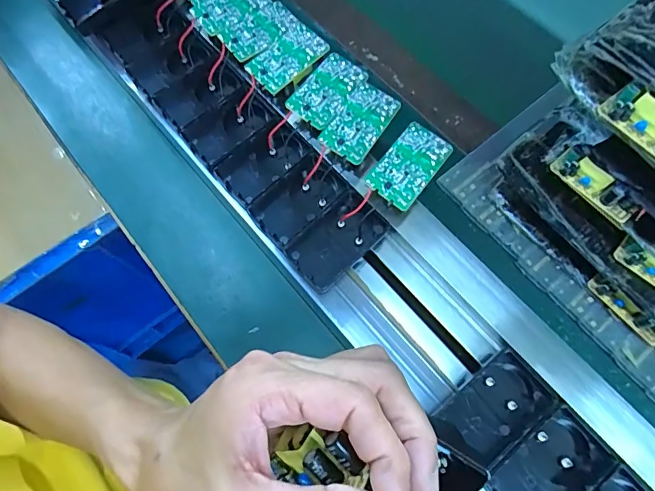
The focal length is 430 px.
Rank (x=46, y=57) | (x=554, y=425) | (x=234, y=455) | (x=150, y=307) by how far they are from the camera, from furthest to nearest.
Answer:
(x=150, y=307), (x=46, y=57), (x=554, y=425), (x=234, y=455)

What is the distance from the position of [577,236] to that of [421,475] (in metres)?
0.249

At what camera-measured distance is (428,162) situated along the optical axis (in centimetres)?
31.1

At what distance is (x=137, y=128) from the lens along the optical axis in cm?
42.6

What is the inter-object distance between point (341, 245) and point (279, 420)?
0.522 ft

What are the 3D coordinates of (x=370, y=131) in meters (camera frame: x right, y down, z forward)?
(0.032, -0.086, 0.320)

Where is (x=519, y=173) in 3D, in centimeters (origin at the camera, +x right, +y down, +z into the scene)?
(16.0, -6.1, 35.8)

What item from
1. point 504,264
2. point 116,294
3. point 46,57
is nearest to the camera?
point 504,264

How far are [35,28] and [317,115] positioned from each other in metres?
0.409

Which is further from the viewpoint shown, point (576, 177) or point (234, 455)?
point (576, 177)

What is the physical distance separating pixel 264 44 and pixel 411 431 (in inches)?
11.97

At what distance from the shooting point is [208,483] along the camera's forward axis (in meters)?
0.179

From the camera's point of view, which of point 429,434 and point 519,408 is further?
point 519,408

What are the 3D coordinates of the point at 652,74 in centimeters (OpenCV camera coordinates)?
(19.0, -10.1, 25.1)

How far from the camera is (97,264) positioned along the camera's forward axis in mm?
462

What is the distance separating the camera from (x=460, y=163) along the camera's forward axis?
1.311 feet

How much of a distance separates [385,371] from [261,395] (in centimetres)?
5.7

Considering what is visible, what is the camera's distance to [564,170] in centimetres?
31.9

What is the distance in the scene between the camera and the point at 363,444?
176 mm

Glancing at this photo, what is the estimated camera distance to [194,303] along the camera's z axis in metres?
0.372

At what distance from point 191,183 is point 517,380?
32.6cm

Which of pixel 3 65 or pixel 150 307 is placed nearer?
pixel 3 65

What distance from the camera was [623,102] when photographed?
263 mm
